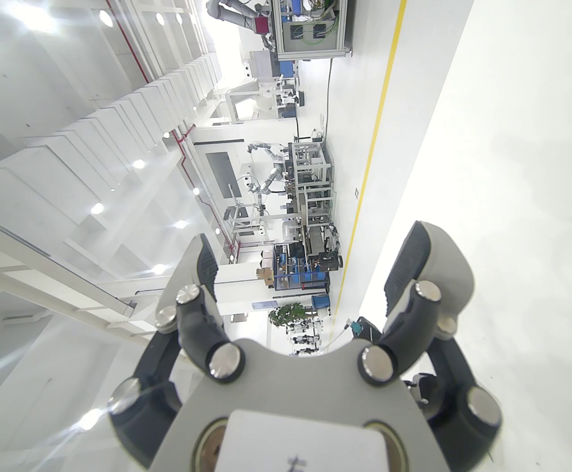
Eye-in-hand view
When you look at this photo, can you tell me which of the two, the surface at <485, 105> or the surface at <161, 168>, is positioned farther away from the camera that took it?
The surface at <161, 168>.
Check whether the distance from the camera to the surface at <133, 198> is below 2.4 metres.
No.
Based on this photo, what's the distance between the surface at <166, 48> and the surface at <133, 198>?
3.96 metres.
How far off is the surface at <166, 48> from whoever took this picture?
5.12 metres.
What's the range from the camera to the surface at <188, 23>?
5.57 metres.
